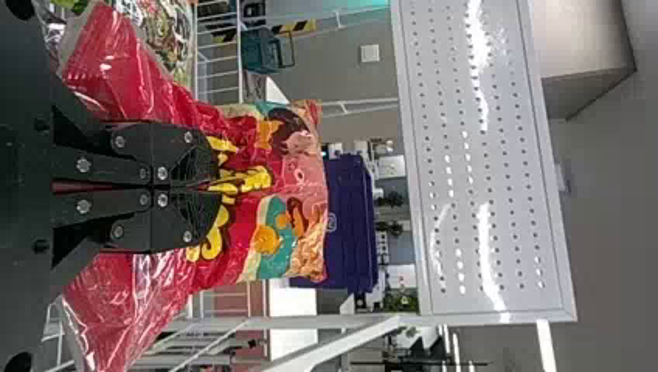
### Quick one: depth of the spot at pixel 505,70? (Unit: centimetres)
It's 48.7 cm away.

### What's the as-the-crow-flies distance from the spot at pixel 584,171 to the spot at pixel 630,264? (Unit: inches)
It comes to 29.4 in.

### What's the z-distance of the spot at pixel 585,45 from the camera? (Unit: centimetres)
I'd estimate 204.5 cm.

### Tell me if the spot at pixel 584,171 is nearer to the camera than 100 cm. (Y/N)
N.

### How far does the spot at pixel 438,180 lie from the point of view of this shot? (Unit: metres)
The camera is 0.477 m from the spot at pixel 438,180.

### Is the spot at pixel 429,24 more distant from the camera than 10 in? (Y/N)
Y.

